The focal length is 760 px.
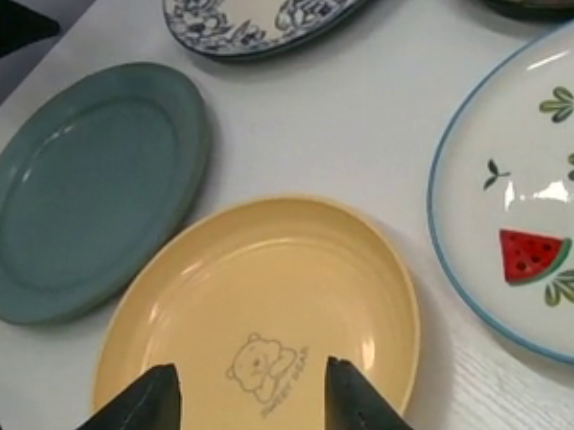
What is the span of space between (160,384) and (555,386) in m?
0.26

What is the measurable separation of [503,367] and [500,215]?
0.08 metres

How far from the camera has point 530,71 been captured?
1.395 feet

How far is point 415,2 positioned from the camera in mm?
510

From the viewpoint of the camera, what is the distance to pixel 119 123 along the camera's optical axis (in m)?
0.58

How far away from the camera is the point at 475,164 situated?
1.361ft

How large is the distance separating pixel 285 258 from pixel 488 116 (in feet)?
0.45

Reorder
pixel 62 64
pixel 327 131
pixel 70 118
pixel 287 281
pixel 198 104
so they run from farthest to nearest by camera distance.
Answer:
pixel 62 64 → pixel 70 118 → pixel 198 104 → pixel 327 131 → pixel 287 281

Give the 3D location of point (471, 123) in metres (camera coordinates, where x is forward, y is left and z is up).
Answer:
(0.424, -0.101, 0.049)

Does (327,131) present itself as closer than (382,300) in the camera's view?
No

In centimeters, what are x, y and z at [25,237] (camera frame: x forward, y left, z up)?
(56.8, 19.6, -1.7)

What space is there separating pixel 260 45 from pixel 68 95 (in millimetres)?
177

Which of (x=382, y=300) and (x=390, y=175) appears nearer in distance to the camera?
(x=382, y=300)

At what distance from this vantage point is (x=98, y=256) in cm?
51.8

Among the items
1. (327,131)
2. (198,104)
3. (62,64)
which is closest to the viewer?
(327,131)

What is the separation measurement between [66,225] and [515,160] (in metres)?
0.32

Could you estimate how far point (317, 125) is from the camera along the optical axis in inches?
19.47

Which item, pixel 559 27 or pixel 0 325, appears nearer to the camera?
pixel 559 27

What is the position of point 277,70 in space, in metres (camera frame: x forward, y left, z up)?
(0.540, 0.007, 0.100)

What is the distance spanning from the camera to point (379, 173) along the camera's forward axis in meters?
0.45

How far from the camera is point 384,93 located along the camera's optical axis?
1.579 ft

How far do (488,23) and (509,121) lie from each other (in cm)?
8.3

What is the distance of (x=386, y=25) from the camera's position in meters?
0.51
